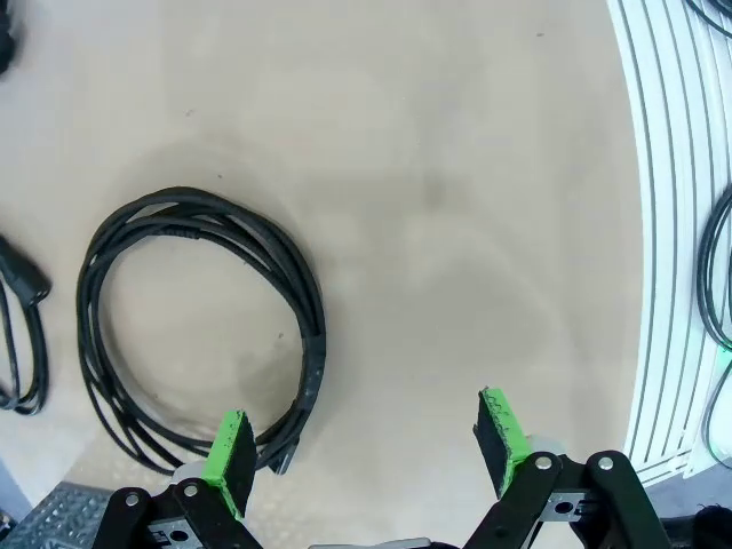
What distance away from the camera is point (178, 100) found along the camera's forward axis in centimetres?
18.5

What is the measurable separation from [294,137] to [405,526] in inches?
10.48

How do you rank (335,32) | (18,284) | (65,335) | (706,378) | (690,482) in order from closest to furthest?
(335,32)
(18,284)
(65,335)
(706,378)
(690,482)

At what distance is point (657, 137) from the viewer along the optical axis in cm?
30.9

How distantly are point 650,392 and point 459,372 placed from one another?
1.116 feet

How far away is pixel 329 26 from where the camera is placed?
0.562ft

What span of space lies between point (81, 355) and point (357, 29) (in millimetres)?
242

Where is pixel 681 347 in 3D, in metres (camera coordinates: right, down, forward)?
(0.362, 0.077, 0.372)

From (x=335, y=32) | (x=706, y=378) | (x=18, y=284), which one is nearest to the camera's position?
(x=335, y=32)

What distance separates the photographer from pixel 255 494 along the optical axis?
0.261 metres

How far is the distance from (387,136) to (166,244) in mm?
130

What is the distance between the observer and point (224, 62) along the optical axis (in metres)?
0.178

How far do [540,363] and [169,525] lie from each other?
0.660 feet

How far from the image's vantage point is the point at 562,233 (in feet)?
0.639

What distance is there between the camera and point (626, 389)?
0.724ft

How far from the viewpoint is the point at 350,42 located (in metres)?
0.173

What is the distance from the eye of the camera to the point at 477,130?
183 millimetres

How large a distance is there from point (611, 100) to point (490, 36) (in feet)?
0.232

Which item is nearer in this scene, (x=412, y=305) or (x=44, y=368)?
(x=412, y=305)

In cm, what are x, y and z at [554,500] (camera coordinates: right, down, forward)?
(4.7, 5.5, 8.5)

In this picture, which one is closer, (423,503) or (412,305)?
(412,305)

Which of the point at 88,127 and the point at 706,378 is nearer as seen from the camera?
the point at 88,127

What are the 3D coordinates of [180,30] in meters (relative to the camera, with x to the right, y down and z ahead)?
(-0.096, -0.129, 0.173)
